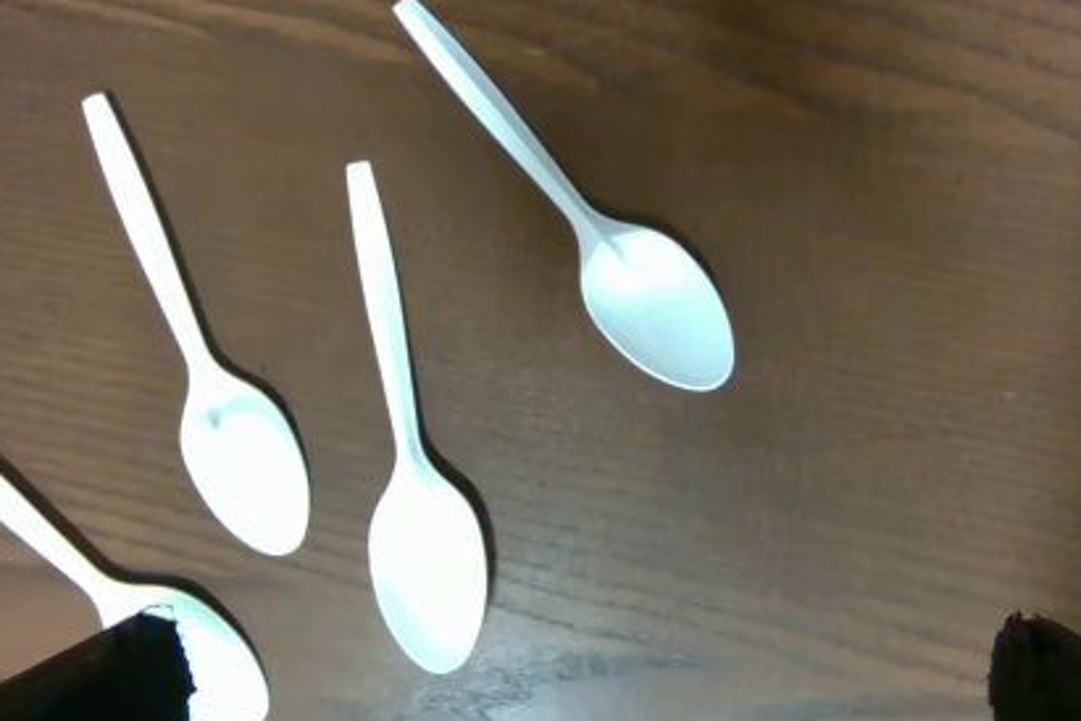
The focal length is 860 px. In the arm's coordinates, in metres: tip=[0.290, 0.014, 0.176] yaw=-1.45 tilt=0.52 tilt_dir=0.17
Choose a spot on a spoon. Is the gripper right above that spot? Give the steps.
Spoon: pixel (232, 685)
Going straight down, the gripper lands at: (591, 498)
Gap right in the picture ≈ -0.119 m
Gap up in the picture ≈ -0.063 m
Picture right, in the arm's axes = (cos(yaw), sin(yaw)) = (cos(-1.45), sin(-1.45)) = (0.121, -0.993)
Picture up, in the arm's axes = (-sin(yaw), cos(yaw)) = (0.993, 0.121)
Move = gap right * picture right + gap up * picture up = -0.119 * (0.121, -0.993) + (-0.063) * (0.993, 0.121) = (-0.077, 0.111) m
Goal = tip + move = (0.290, 0.014) + (-0.077, 0.111) = (0.213, 0.125) m
Distance to move = sqrt((-0.077)^2 + 0.111^2) = 0.135 m
Lined up (within 0.02 m)? 0.135 >= 0.02, so no
